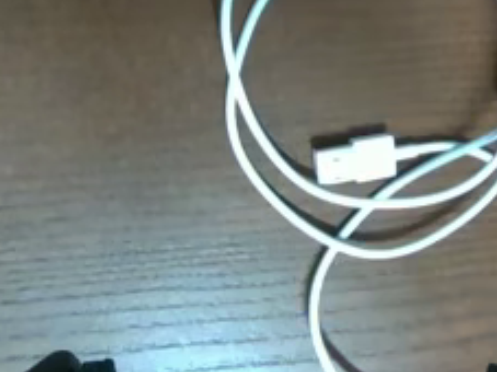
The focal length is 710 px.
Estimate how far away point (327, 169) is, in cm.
22.5
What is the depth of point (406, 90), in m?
0.23
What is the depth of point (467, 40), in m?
0.24
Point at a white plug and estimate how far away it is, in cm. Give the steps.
Position in the image: (362, 163)
Opposite edges: (317, 167), (394, 154)
Size in the image = sqrt((394 - 317)**2 + (167 - 154)**2) = 78 px
Real size ~ 2.5 cm
Depth = focal length * real size / size in the image = 710 * 2.5 / 78 = 22.8 cm
